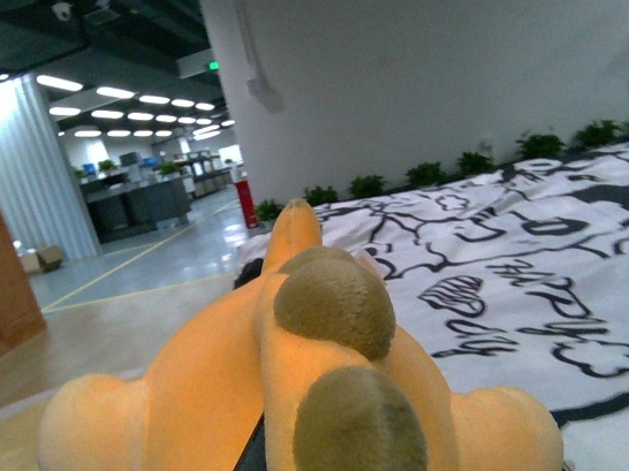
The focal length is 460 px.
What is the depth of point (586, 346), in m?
0.38
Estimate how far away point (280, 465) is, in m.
0.06
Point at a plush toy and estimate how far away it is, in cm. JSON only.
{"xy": [290, 382], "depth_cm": 7.2}
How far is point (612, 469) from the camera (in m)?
0.25
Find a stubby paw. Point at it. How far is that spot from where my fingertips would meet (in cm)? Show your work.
Where the fingertips would meet: pixel (307, 384), depth ~ 10.0 cm
Stubby paw: pixel (360, 442), depth ~ 5.8 cm
Ahead = object depth - fingertip depth = 5.8 - 10.0 = -4.2 cm
Right of the fingertips ~ 0.3 cm
Down from the fingertips ~ -0.2 cm
Distance = sqrt(ahead**2 + right**2 + down**2) = sqrt((-4.2)**2 + 0.3**2 + (-0.2)**2) = 4.2 cm
